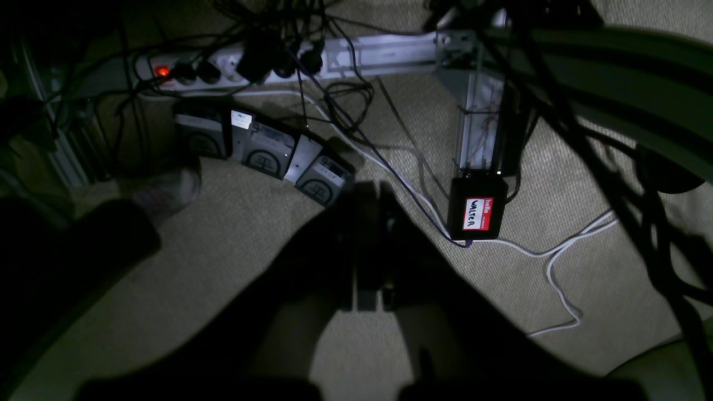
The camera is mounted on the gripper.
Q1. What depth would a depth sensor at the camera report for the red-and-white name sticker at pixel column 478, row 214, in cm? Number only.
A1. 58.5

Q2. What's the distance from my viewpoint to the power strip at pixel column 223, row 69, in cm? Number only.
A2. 49.5

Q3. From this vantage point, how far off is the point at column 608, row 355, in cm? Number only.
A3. 94.8

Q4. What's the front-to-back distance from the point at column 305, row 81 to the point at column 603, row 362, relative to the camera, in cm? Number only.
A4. 39.1

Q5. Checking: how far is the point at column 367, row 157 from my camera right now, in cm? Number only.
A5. 64.7

